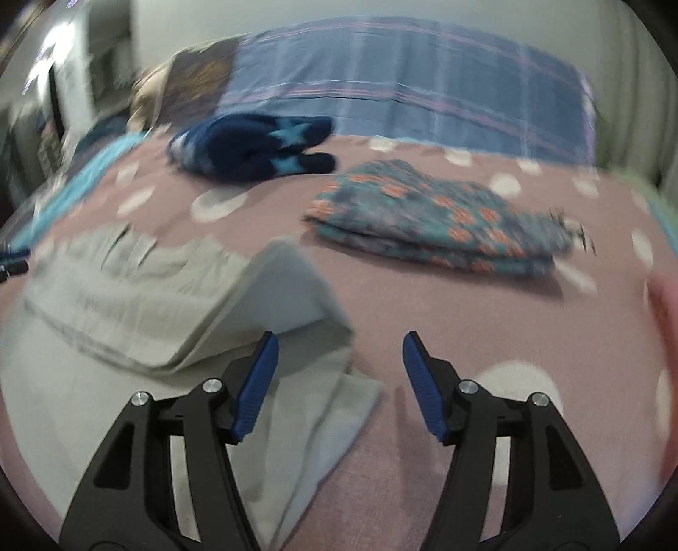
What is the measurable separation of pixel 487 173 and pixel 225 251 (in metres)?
0.53

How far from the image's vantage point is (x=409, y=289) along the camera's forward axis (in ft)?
0.56

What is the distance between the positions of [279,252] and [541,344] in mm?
162

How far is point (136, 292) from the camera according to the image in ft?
0.55

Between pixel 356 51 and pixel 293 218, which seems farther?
pixel 356 51

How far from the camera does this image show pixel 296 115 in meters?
0.75

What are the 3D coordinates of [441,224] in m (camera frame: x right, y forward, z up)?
(0.074, 0.177, 0.032)

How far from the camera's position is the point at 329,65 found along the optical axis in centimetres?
69.7

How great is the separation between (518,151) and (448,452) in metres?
0.85

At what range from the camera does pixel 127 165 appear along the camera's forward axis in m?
0.49

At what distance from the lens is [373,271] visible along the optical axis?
0.605ft

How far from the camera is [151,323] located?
5.82 inches

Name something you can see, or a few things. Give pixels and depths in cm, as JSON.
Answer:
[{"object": "bedspread", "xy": [423, 305], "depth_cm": 15.9}, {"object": "blue plaid pillow", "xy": [402, 85], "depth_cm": 65.5}, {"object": "dark blue star-patterned garment", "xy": [254, 144], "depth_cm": 28.5}, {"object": "grey garment", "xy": [140, 297], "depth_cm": 16.4}]

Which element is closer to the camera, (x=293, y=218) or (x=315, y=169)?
(x=293, y=218)

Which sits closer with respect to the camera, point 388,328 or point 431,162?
point 388,328

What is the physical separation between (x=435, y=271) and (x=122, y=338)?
23.9cm

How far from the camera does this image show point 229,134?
26.3cm

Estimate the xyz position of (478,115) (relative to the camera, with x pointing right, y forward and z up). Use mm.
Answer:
(431, 622, 476)
